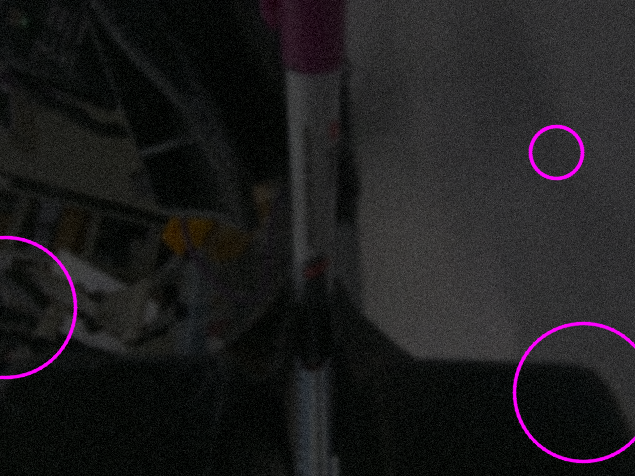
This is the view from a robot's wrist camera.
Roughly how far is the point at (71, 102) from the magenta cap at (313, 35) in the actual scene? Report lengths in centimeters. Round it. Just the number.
22

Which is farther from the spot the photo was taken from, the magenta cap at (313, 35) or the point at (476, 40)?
point at (476, 40)

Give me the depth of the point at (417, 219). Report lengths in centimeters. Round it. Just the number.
33

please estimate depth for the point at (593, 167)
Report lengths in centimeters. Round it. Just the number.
23

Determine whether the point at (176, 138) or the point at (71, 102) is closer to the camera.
point at (176, 138)

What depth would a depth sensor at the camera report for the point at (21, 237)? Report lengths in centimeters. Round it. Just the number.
222

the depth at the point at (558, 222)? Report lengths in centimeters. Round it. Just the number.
23

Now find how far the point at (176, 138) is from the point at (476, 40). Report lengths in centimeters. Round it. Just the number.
29

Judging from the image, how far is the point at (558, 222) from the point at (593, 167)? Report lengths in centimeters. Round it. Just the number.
4

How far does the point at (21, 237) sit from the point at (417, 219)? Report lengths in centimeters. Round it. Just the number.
262

